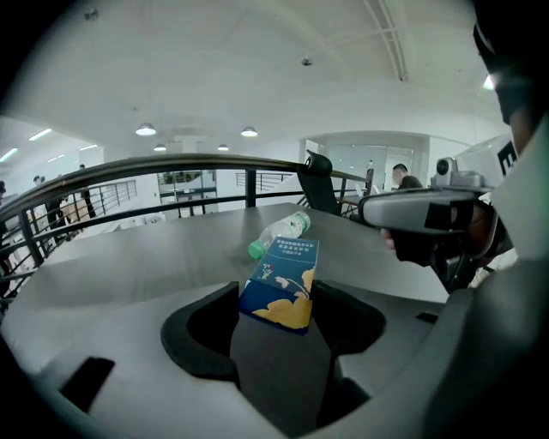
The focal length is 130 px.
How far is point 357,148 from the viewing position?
4135mm

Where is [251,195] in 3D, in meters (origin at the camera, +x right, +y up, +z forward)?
(-0.157, 0.138, 0.798)

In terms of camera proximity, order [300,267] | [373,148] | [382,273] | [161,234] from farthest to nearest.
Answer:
1. [373,148]
2. [161,234]
3. [382,273]
4. [300,267]

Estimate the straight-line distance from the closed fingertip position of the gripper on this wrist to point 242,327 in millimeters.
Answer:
100

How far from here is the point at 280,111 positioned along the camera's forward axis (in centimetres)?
366.0

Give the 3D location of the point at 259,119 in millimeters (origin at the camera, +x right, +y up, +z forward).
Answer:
(-683, 3876, 4382)

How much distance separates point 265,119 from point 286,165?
4796 millimetres

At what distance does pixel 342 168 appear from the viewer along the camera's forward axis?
469.6 cm

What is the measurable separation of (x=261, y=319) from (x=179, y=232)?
0.415 meters

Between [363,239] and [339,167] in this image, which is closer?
[363,239]

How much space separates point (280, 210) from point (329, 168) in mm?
656

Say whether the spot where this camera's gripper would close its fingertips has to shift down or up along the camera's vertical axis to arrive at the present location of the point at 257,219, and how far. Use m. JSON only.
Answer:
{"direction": "up", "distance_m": 0.046}

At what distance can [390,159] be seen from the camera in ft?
11.335

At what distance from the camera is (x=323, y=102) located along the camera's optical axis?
8.924ft

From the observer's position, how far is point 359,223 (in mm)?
537

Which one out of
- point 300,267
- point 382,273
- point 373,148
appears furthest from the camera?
point 373,148

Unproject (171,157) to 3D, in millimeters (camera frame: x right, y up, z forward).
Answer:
(-458, 266, 448)

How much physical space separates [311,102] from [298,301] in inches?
175.69

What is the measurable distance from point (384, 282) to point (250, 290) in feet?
0.870

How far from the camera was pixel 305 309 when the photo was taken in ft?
0.256

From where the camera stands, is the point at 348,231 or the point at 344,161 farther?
the point at 344,161

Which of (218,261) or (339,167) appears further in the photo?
(339,167)

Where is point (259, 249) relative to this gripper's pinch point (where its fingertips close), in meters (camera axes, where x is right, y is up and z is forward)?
(-0.040, -0.005, 0.123)

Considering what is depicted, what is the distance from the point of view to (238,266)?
247mm

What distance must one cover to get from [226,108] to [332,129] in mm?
3579

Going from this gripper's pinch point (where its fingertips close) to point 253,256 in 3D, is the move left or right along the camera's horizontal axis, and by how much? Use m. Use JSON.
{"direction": "left", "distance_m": 0.053}

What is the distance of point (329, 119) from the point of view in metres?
2.974
